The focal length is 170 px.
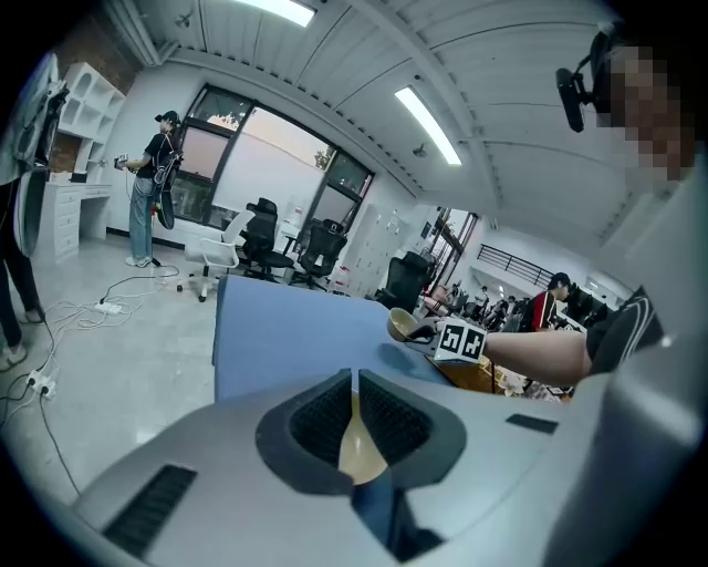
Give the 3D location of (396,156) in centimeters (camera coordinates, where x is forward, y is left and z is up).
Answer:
(263.9, -83.2, 240.9)

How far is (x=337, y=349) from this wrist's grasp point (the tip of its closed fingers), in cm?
27.8

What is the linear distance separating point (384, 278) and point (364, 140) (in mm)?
2726

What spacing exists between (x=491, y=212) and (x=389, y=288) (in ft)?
8.140

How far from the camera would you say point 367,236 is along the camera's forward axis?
2.944m

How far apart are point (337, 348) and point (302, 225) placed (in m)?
2.984

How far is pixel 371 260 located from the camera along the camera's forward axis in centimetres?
320.0

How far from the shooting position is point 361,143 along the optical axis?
236.5cm

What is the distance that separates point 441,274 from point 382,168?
145.97 inches

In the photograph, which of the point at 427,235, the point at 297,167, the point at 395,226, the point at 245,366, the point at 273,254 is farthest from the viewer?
the point at 427,235

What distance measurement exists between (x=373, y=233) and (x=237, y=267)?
7.606 ft

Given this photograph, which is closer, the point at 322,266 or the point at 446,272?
the point at 322,266

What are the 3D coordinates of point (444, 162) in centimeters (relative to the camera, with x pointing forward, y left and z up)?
(213.3, -147.7, 197.2)

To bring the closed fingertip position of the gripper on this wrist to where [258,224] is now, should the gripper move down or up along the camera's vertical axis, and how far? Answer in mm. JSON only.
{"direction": "up", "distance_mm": 817}

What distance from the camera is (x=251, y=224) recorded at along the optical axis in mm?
1801

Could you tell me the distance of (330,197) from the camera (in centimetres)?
299.3

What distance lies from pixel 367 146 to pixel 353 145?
254 mm

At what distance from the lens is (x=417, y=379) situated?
14.64 inches

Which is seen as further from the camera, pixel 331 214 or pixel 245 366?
pixel 331 214

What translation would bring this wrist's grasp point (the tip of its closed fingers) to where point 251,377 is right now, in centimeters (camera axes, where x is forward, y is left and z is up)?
(9.9, 15.8, -8.5)

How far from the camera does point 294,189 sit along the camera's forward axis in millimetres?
2605

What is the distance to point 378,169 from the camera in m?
2.963

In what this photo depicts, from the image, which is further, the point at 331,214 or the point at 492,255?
the point at 492,255

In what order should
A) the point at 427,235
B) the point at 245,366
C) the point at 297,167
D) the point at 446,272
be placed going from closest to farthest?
the point at 245,366 → the point at 297,167 → the point at 427,235 → the point at 446,272

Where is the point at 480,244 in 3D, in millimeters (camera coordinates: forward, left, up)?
(4602, -4195, 1323)

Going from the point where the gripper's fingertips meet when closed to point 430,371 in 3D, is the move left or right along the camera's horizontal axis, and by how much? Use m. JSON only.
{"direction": "right", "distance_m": 0.220}

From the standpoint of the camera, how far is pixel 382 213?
285.9 centimetres
